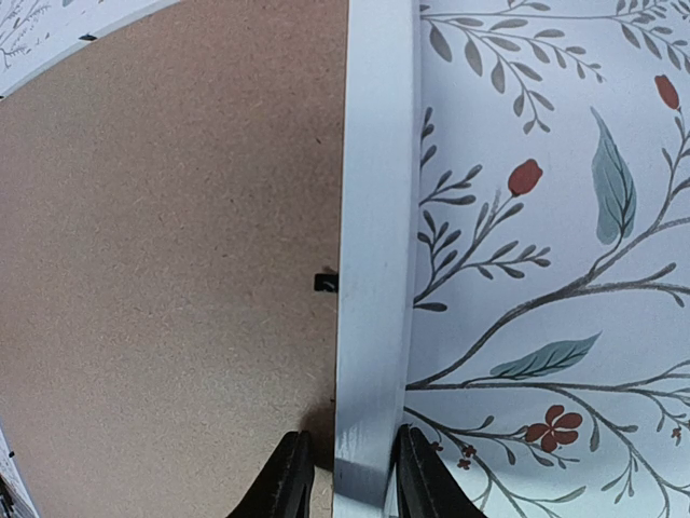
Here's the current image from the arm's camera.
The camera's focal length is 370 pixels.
Estimate how far from the lens the spot at pixel column 535, row 362 is. Answer in a sentence.
The range from the camera to the spot at pixel column 535, row 362 is 8.4 centimetres.

The spot at pixel column 85, row 106 is how far from the camera? Answer in a sentence.
From the viewpoint of this photo, the spot at pixel column 85, row 106 is 10.8 centimetres away.

What's the distance to the spot at pixel column 617, row 51 from the camera position? Answer in a sentence.
The camera's distance to the spot at pixel column 617, row 51 comes out to 6.7 centimetres.

Which of the spot at pixel column 64, row 353 or the spot at pixel column 478, row 234 is the shorter distance from the camera? Answer in a sentence.
Looking at the spot at pixel column 64, row 353 and the spot at pixel column 478, row 234, the camera sits closer to the spot at pixel column 478, row 234.

How far away from the viewer does the spot at pixel column 582, row 247 sit? Answer in a sentence.
The distance between the lens and the spot at pixel column 582, row 247 is 7.7 centimetres.

